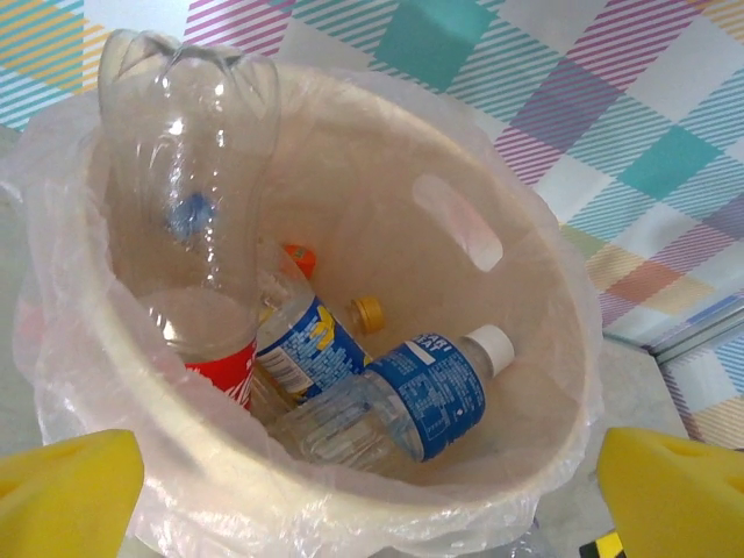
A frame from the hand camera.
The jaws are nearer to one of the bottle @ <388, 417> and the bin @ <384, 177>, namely the bottle.
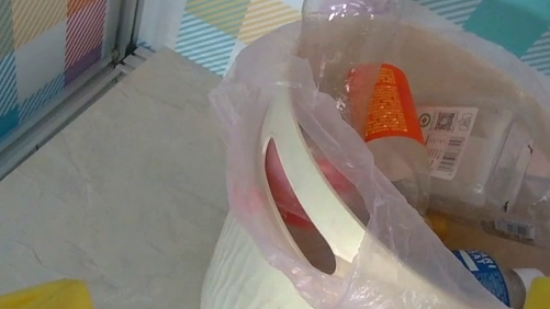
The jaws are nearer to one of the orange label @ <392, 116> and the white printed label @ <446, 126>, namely the orange label.
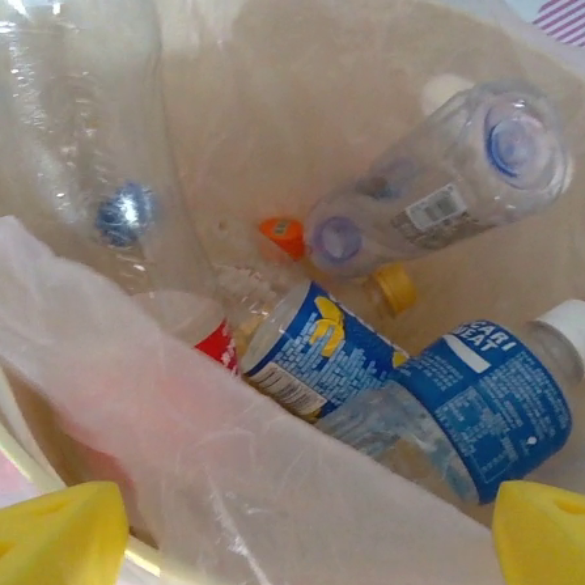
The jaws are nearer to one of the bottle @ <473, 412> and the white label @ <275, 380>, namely the bottle.
